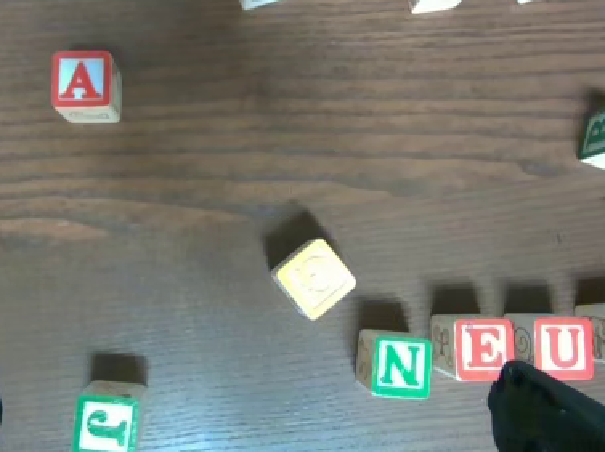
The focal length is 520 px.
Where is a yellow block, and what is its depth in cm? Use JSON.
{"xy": [315, 278], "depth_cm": 26.0}
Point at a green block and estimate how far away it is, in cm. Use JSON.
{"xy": [106, 425], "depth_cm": 24.8}
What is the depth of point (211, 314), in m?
0.286
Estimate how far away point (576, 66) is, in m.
0.312
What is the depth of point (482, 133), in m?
0.305
